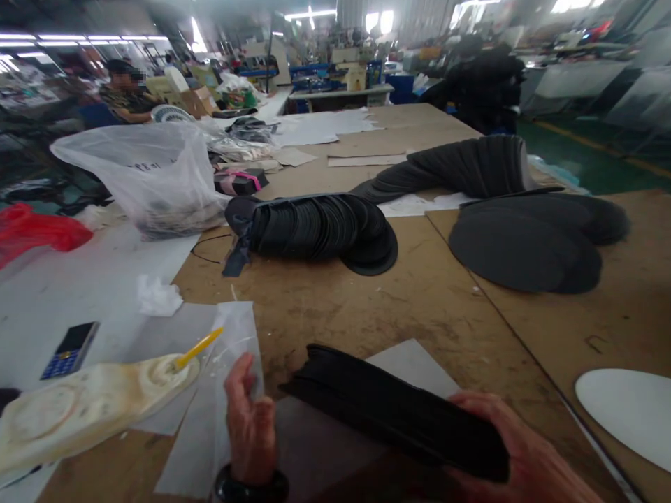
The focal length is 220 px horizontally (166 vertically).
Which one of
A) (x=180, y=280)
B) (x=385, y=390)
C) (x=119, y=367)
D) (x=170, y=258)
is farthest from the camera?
(x=170, y=258)

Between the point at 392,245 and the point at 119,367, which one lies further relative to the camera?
the point at 392,245

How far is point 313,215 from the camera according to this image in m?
0.506

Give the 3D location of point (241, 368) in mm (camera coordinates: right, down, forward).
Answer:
(-119, 196, 274)

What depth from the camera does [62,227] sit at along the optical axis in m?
0.661

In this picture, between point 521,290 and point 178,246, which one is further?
point 178,246

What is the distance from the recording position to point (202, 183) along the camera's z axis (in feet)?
1.879

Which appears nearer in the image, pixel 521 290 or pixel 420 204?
pixel 521 290

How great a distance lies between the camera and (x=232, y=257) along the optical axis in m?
0.569

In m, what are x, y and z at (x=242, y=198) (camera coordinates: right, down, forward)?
(-0.262, -0.201, 0.601)

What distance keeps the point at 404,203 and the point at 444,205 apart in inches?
4.87

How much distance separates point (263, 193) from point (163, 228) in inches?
14.76

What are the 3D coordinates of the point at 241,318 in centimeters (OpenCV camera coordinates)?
(-19.7, 18.3, 45.0)

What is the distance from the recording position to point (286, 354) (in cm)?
41.0

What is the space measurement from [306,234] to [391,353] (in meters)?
0.343

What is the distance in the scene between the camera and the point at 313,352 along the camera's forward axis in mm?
325

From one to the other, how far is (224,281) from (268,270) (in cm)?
11.5

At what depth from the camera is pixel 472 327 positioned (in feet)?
1.431

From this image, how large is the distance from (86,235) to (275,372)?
0.876 metres

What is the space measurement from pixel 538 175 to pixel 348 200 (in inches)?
30.92

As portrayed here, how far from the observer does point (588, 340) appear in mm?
413

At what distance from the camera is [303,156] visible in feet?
3.467

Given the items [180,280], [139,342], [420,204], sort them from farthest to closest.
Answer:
[420,204], [180,280], [139,342]
